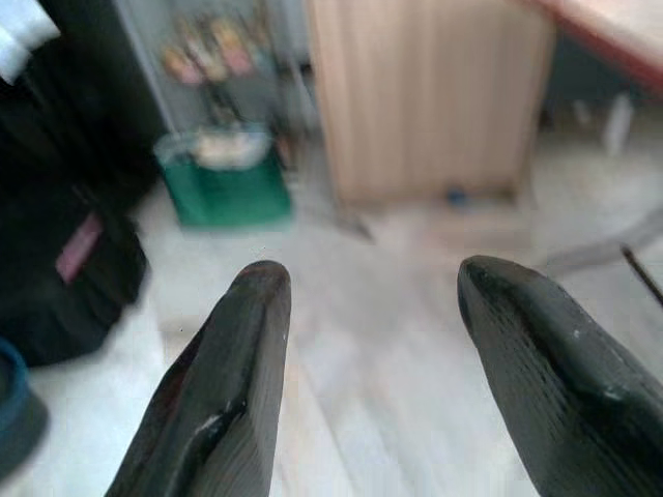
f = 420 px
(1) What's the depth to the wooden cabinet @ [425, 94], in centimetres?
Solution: It's roughly 106.4 cm from the lens.
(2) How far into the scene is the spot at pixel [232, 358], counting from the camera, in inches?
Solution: I'd say 2.5 in.
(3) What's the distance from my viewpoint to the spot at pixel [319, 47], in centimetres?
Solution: Depth: 98.8 cm.
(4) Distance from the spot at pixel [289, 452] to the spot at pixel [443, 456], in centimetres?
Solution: 30.8 cm or so.
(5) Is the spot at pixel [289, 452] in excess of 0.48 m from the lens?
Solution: yes
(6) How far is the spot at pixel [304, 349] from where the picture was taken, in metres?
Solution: Estimated at 1.009 m.
